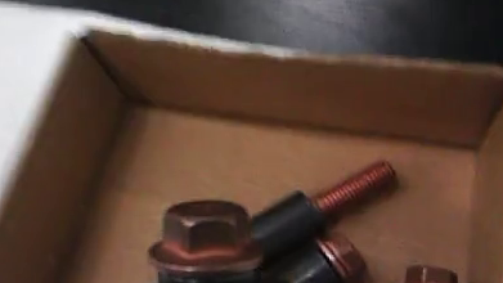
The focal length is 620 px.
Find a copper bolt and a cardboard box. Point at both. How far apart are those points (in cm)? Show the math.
Copper bolt: at (376, 178), depth ≈ 20.5 cm
Cardboard box: at (151, 125), depth ≈ 23.5 cm
Offset in the image plane ≈ 7.9 cm
Depth offset = 23.5 − 20.5 = 3.0 cm
Distance = √(offset in the image plane² + depth offset²) = √(7.9² + 3.0²) = 8.5 cm
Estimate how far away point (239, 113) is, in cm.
22.7
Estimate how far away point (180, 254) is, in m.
0.101
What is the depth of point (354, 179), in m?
0.205
